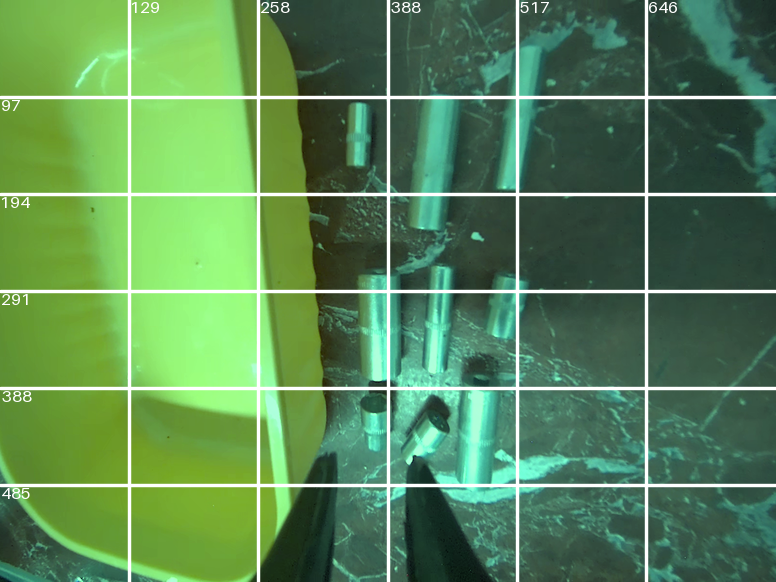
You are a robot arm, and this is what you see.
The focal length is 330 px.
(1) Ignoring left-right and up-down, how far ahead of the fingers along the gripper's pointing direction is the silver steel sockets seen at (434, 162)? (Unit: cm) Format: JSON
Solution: {"value_cm": 7.5}
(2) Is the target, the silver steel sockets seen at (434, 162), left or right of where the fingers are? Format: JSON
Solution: {"value": "right"}
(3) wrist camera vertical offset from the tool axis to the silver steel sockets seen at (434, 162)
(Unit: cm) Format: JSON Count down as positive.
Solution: {"down_cm": -7.1}
